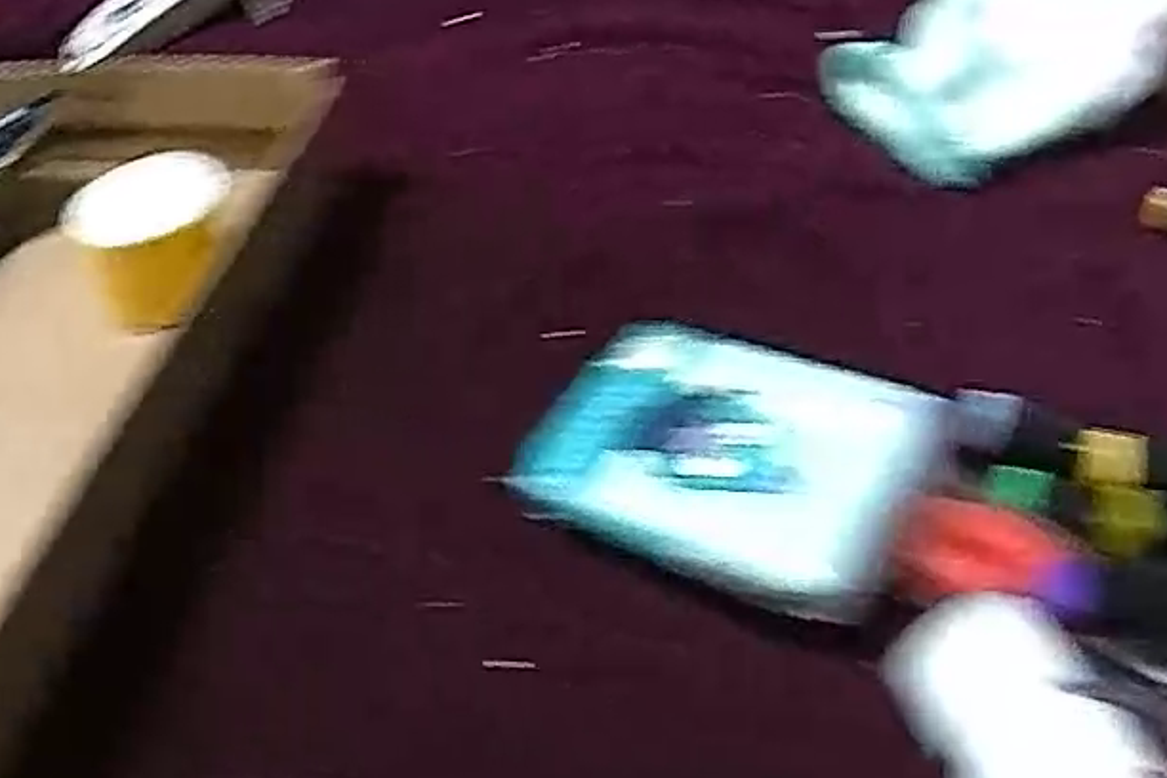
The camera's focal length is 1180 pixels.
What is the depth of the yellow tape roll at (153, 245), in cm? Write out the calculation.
Actual size ≈ 4.1 cm
Edge pixels: (94, 276), (229, 198)
Size in pixels = √((229 − 94)² + (276 − 198)²) = 156 px
Distance = focal length × actual size / size in pixels = 1180 × 4.1 / 156 = 31.0 cm
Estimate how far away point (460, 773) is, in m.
0.221
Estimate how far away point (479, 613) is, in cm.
24.5
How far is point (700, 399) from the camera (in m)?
0.245
